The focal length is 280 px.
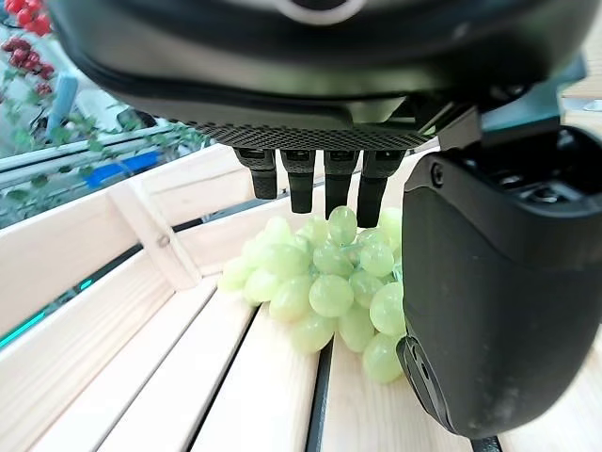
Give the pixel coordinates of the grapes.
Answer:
(328, 287)

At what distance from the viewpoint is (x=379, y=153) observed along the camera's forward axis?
5.10 inches

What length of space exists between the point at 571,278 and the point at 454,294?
22mm

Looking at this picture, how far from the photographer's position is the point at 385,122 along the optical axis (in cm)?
6.9

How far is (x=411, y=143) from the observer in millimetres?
79

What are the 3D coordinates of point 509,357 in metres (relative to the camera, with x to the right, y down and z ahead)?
(0.042, 0.026, 0.062)

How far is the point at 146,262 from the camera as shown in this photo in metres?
0.33

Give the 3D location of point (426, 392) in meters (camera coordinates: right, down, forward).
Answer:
(0.039, 0.054, 0.100)

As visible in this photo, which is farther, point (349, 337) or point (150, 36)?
point (349, 337)

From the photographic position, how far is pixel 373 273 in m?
0.17

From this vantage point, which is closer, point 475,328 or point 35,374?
point 475,328

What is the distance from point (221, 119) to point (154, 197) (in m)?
0.30

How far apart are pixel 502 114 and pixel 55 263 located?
0.33m

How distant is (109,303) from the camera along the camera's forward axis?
0.28 meters

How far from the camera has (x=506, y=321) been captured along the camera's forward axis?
60 mm

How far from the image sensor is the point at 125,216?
0.33 metres

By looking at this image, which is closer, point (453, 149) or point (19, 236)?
point (453, 149)
